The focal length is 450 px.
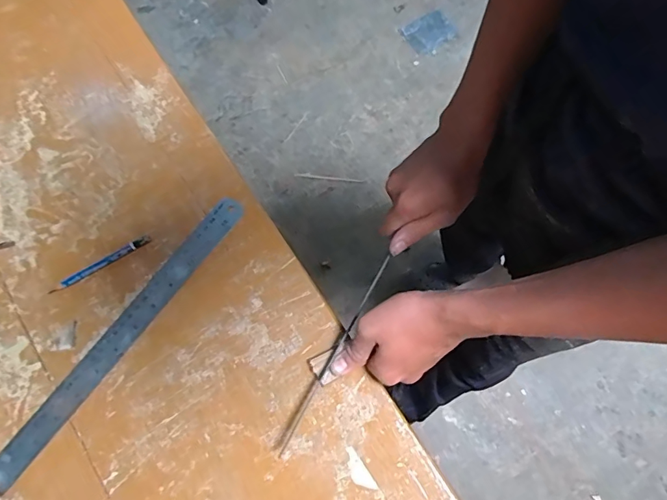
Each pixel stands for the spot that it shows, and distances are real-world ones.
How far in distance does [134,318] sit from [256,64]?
1.20 m

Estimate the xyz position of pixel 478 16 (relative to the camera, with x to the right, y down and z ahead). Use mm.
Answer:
(471, -754, 1417)

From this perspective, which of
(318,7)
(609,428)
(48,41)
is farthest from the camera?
(318,7)

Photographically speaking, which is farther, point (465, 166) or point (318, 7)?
point (318, 7)

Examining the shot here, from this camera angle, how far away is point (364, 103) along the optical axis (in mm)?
1378

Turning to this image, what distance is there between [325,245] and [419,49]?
2.322 ft

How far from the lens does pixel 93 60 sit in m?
0.52

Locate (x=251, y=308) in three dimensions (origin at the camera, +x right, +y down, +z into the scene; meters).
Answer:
(-0.079, 0.057, 0.442)

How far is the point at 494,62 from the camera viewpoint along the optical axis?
1.280ft

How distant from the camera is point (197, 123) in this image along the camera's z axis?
50.2cm

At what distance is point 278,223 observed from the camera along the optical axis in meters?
1.28

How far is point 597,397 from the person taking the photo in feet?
3.72

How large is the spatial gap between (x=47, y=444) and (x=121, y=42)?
42.1 cm

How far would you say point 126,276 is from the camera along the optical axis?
1.510ft

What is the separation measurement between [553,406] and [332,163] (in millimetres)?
909

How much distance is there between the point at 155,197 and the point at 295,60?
44.10 inches

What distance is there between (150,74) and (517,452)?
45.21 inches

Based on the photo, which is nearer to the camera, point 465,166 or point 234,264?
point 465,166

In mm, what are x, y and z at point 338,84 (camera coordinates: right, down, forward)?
(18, -518, 1406)

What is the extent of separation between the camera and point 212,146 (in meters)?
0.49

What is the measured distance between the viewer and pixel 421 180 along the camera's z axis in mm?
411

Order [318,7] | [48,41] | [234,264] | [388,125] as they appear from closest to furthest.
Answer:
[234,264]
[48,41]
[388,125]
[318,7]

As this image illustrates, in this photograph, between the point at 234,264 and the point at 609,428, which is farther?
the point at 609,428
